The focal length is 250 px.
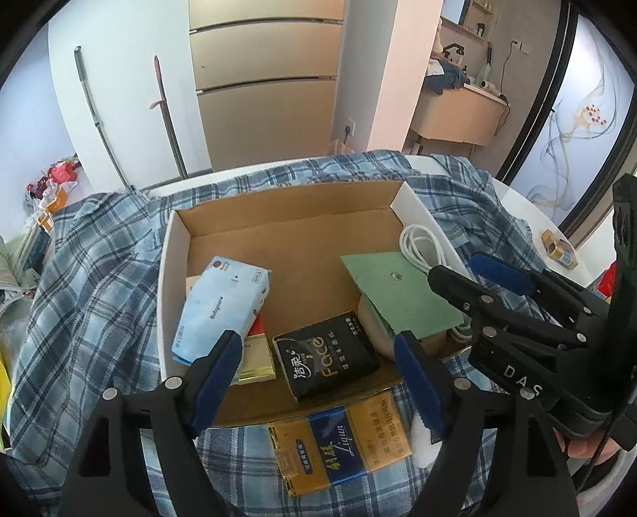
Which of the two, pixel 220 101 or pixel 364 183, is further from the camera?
pixel 220 101

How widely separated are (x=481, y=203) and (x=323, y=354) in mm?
262

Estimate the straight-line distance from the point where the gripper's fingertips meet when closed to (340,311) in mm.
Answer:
70

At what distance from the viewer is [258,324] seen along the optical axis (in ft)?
0.535

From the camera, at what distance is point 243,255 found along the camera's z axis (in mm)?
220

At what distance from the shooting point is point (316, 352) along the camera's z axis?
0.156 meters

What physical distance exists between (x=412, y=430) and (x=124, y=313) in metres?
0.246

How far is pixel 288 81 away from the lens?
2.261 feet

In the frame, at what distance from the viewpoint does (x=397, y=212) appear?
10.40 inches

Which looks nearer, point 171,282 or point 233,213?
point 171,282

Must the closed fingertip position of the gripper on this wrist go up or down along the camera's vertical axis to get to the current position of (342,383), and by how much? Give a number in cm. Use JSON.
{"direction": "down", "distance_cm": 4.2}

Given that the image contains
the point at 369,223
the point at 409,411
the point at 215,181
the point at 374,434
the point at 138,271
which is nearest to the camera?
the point at 374,434

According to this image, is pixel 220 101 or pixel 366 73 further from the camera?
pixel 366 73

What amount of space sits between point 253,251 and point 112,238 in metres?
0.173

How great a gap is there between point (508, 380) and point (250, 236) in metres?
0.232

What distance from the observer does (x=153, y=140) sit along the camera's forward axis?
3.440 feet

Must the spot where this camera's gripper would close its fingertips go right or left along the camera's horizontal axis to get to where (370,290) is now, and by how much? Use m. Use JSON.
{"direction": "right", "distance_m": 0.039}

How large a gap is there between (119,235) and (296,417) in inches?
10.34

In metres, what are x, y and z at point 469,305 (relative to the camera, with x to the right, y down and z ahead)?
(0.085, 0.021, 0.117)

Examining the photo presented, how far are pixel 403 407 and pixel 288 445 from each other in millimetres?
92

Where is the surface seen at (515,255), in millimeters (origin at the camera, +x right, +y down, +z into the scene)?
(239, -15, 226)

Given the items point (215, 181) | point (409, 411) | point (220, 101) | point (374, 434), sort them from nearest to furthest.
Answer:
1. point (374, 434)
2. point (409, 411)
3. point (215, 181)
4. point (220, 101)

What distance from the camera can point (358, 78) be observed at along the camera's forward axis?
98.0 centimetres

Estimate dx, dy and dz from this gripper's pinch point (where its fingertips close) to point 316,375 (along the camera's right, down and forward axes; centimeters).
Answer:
(-0.1, 3.4, 1.7)

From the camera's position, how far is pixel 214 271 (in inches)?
5.81

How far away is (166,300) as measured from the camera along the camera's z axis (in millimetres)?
150

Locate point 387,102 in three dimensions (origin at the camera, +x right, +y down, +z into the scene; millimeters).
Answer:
(328, -794, 937)
